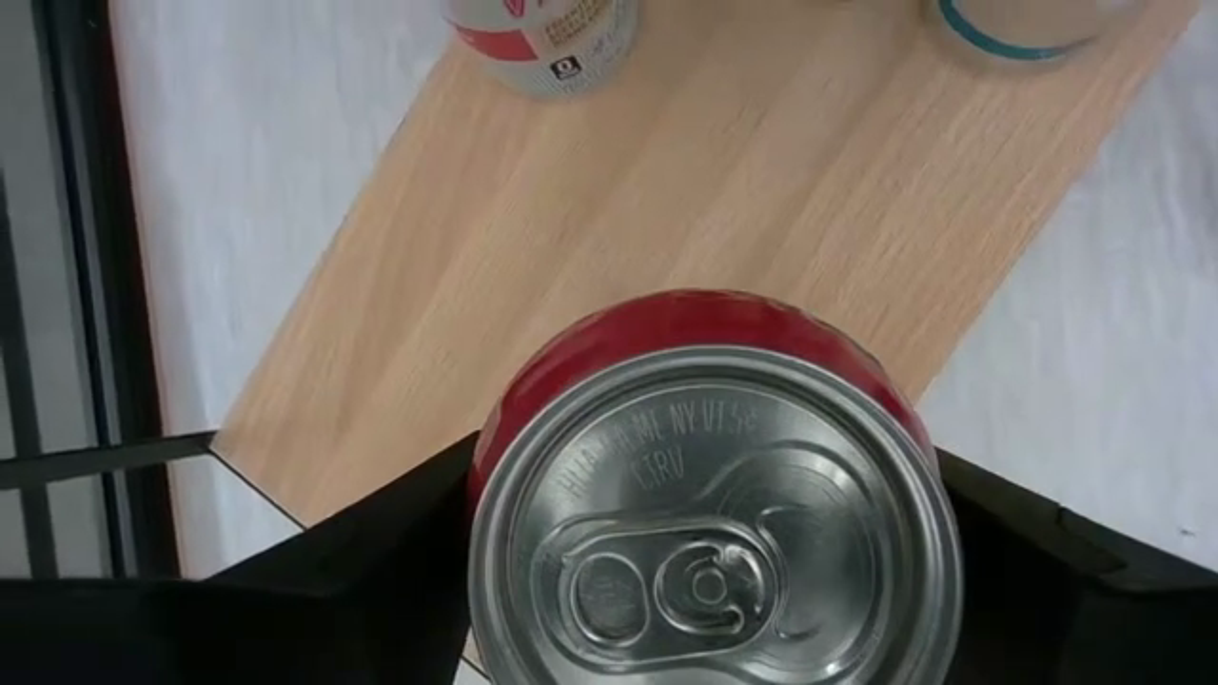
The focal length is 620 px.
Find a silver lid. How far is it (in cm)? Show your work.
Position in the image: (716, 545)
Edges: (476, 517), (949, 513)
Span in pixels = sqrt((949 - 476)**2 + (517 - 513)**2) = 473 px
Physical span ~ 5.4 cm
Depth = focal length * physical span / span in pixels = 620 * 5.4 / 473 = 7.1 cm
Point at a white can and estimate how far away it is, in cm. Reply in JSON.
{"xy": [552, 44], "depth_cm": 17.3}
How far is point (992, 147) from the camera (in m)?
0.17
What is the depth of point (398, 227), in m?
0.21
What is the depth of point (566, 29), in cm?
17.0
